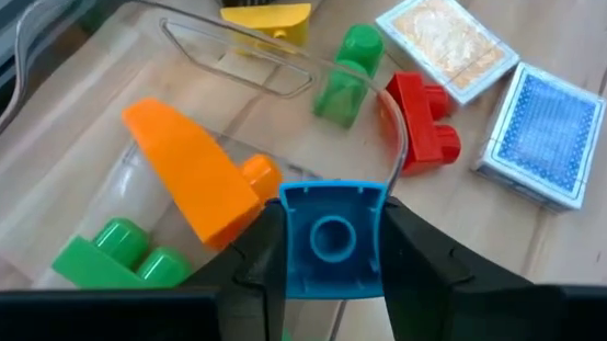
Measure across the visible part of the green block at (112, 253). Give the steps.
Real size ~ 6.0 cm
Opposite edges: (60, 253), (178, 253)
Size in the image = 178 - 60 = 118 px
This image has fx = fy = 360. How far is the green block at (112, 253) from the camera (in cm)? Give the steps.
Depth = focal length * real size / size in the image = 360 * 6.0 / 118 = 18.3 cm
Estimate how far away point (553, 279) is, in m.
0.22
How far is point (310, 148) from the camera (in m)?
0.25
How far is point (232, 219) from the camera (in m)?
0.19
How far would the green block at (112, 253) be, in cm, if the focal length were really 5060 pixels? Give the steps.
Depth = focal length * real size / size in the image = 5060 * 6.0 / 118 = 257.3 cm
